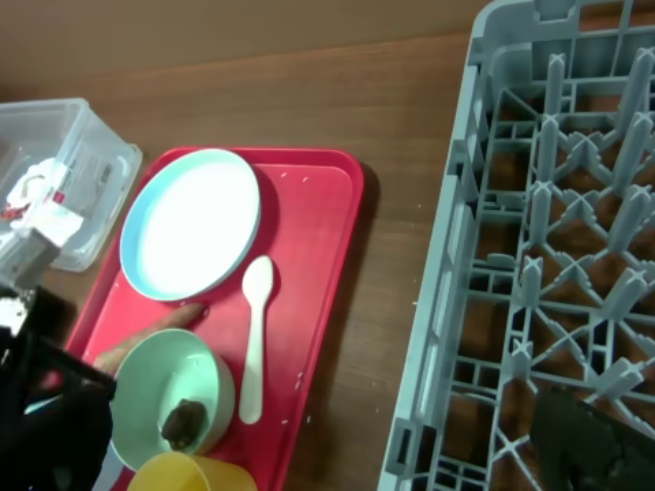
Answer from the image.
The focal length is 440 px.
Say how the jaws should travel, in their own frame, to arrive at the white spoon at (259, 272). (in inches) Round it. 2 in left, 5 in down, 13 in forward.
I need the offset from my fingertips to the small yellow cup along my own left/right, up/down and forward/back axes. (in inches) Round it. 4 in left, 8 in down, 6 in forward.
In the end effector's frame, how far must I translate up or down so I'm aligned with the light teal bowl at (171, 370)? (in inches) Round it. 9 in down.
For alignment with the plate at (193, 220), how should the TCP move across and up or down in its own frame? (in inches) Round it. 6 in left, 5 in down.
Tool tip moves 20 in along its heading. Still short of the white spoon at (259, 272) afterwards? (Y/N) N.
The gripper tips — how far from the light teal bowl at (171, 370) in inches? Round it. 15 in.
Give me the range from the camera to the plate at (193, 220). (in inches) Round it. 20 in.
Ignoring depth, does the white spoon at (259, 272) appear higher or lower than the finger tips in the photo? Higher.
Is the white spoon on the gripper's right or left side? Left.
